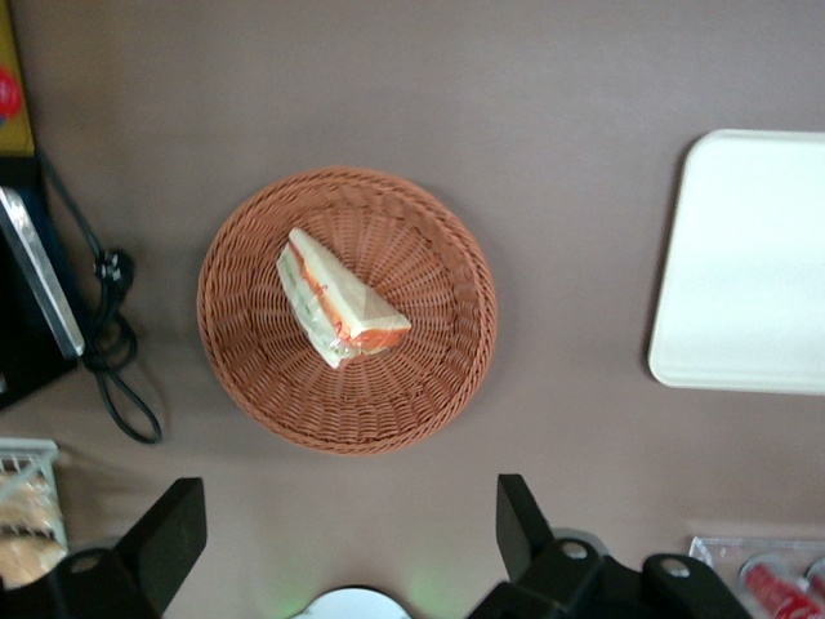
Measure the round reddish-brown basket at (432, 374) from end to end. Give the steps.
True size ≈ 29.1 cm
Edge pixels: (197, 311), (496, 311)
Size in the image = 496 - 197 = 299 px
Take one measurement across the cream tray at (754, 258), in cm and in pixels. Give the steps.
True size ≈ 27.2 cm
Edge pixels: (735, 389), (745, 130)
Size in the image = √((745 - 735)² + (389 - 130)²) = 259 px
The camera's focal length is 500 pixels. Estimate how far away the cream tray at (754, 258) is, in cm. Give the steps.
Distance = focal length × true size / size in the image = 500 × 27.2 / 259 = 52.5 cm
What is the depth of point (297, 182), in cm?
45.1
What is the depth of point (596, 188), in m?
0.49
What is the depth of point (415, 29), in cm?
45.6
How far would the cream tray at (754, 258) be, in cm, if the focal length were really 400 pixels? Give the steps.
Distance = focal length × true size / size in the image = 400 × 27.2 / 259 = 42.0 cm
